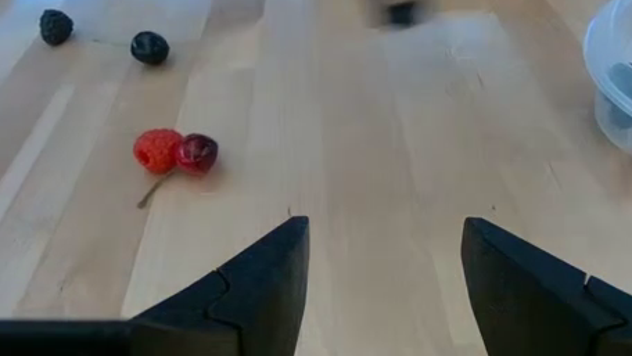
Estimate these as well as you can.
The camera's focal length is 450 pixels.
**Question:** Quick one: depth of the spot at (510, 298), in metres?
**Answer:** Somewhere near 0.079 metres.

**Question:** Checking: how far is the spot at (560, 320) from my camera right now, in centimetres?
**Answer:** Maybe 6.4 centimetres.

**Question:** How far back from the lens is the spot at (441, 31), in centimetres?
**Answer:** About 32.9 centimetres from the camera.

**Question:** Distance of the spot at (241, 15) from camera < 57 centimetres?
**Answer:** yes

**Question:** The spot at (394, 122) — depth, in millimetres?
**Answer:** Depth: 267 millimetres.

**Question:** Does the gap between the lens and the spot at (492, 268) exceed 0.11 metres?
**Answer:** no

